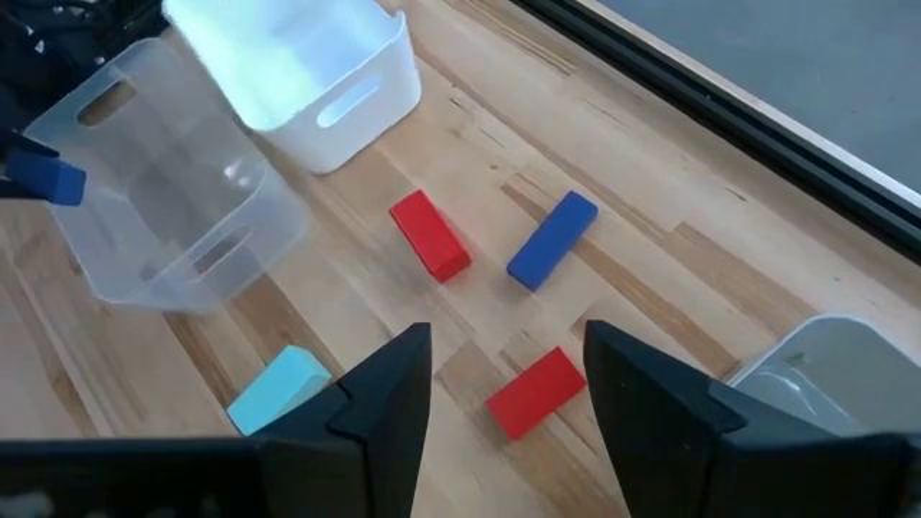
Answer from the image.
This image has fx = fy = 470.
How much do I need to move up or down, in my own frame, to center the gripper on the red block at (549,383)? No need to be exact.
Down: 12 cm
What advance is still needed to bring the fingertips level with the red block at (549,383)? No need to be exact.
~16 cm
Measure the sideways offset of the red block at (549,383) from the jaws. No need to be exact.
Right: 4 cm
